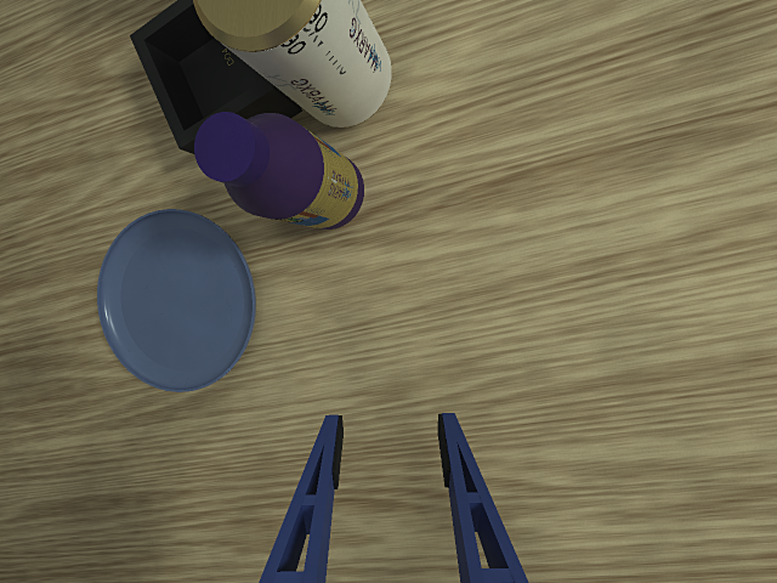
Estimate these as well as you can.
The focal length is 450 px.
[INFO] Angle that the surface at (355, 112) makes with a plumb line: 0°
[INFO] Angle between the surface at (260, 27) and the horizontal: 1°
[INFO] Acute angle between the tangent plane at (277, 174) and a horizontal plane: 61°
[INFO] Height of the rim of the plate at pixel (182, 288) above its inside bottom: 0.9 cm
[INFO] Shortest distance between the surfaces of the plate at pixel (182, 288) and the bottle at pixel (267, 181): 4.9 cm
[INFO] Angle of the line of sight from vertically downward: 14°
